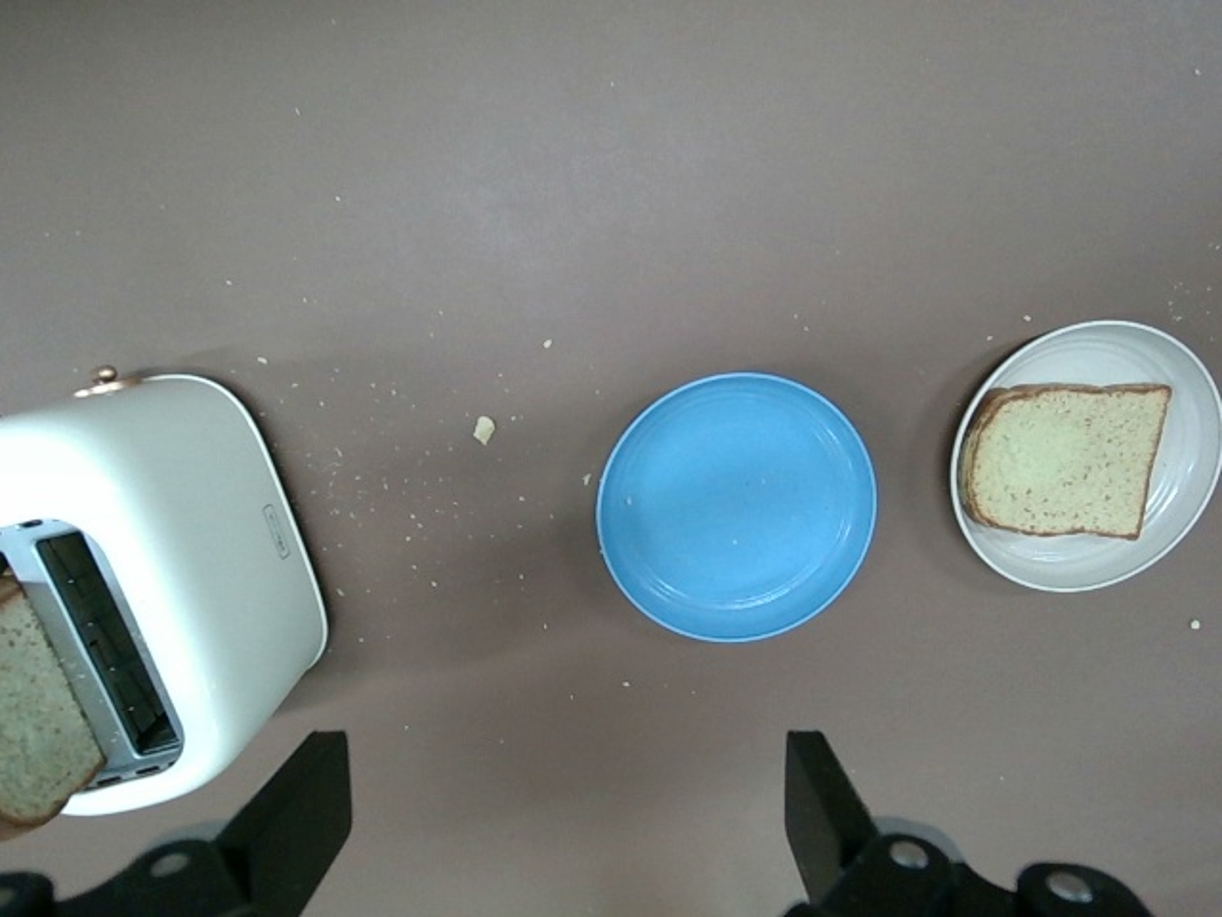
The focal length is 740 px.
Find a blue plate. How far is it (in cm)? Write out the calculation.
Position in the image: (736, 495)
Endpoints: (598, 507), (875, 507)
Size in the image = 875 − 598 = 277 px
Actual size ≈ 19.8 cm
Depth = focal length × actual size / size in the image = 740 × 19.8 / 277 = 52.9 cm
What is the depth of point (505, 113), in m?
0.475
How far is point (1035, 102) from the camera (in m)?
0.484
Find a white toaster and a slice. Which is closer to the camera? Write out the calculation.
White toaster: pixel (155, 553), depth ≈ 37.7 cm
Slice: pixel (1058, 457), depth ≈ 53.2 cm
Compare the depths: 37.7 < 53.2
Closer: white toaster
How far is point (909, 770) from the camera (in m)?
0.604
